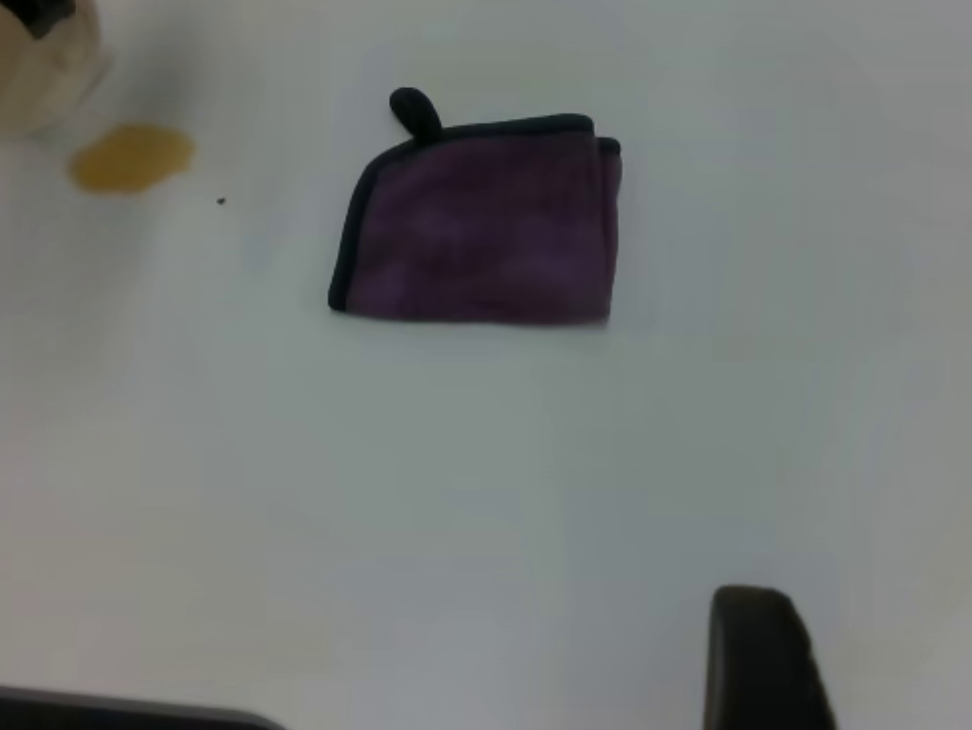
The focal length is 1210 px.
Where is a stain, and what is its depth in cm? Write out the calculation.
Pixel: (134, 156)
Edge pixels: (78, 185), (181, 133)
Size in the image = sqrt((181 - 78)**2 + (185 - 133)**2) = 115 px
Physical size ~ 5.7 cm
Distance from the camera = focal length * physical size / size in the image = 1210 * 5.7 / 115 = 60.0 cm
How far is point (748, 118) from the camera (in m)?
0.631
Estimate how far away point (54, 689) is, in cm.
46.9
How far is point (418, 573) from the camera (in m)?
0.494
